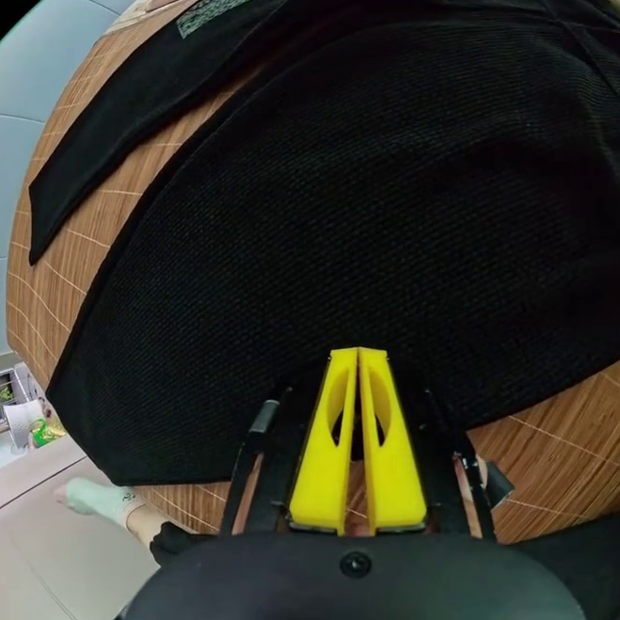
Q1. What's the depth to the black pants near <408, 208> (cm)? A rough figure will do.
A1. The depth is 23cm.

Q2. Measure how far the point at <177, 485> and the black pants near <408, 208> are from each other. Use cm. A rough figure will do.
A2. They're about 54cm apart.

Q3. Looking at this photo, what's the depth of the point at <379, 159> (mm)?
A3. It's 237mm away.

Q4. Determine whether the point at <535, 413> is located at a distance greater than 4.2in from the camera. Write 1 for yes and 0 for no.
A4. 1

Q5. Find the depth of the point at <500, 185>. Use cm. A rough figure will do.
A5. That's 20cm.

